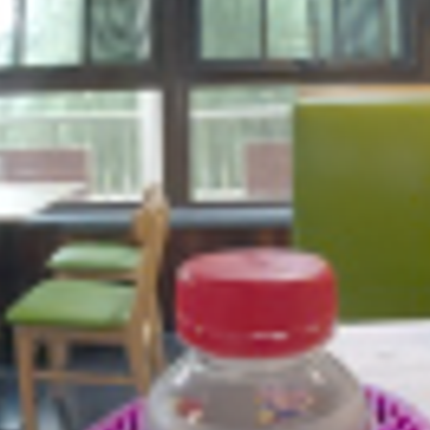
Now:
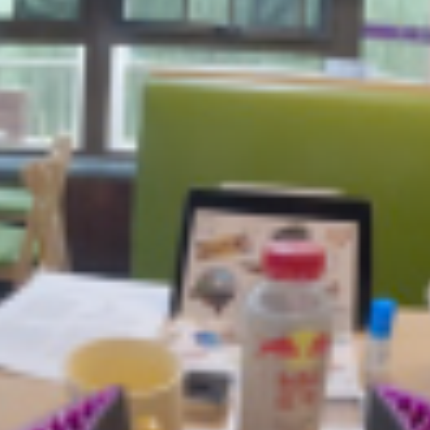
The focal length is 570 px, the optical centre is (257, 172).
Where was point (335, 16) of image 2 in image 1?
[420, 41]
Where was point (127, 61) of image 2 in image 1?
[205, 105]
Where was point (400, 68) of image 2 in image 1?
out of view
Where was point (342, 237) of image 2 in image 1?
out of view
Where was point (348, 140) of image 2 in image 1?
out of view
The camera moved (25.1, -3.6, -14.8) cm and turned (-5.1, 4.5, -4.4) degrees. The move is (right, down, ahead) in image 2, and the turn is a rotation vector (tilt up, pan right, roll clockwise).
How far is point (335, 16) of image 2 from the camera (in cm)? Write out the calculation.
Same point in image 1: (420, 41)
Lens distortion: too large to triangulate
Estimated depth: about 291.9 cm
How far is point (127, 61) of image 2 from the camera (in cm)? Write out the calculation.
Same point in image 1: (205, 105)
Lens distortion: too large to triangulate
Estimated depth: about 291.0 cm
